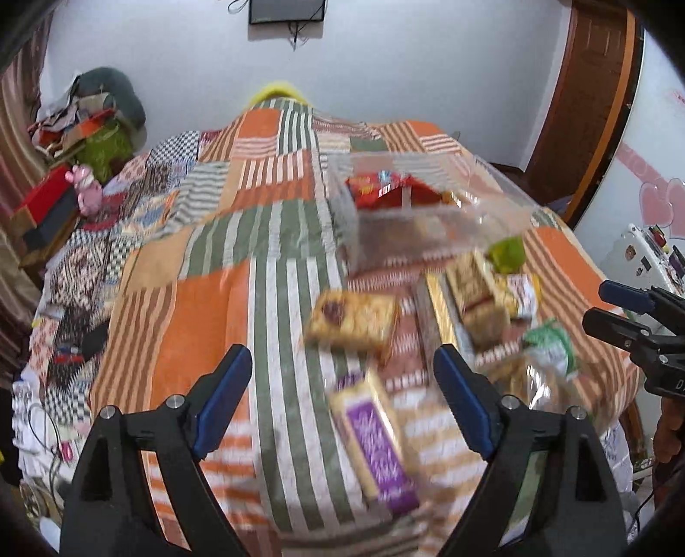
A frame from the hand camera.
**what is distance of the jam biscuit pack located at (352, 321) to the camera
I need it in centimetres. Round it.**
Looks like 22 cm.

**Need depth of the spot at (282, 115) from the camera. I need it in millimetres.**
It's roughly 704 mm from the lens.

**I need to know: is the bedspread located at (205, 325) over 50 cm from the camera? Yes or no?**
no

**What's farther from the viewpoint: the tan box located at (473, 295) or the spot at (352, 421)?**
The tan box located at (473, 295) sits farther back.

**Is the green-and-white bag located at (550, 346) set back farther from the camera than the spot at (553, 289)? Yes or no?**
no

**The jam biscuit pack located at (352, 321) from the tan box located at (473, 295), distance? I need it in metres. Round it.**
I get 0.11 m.

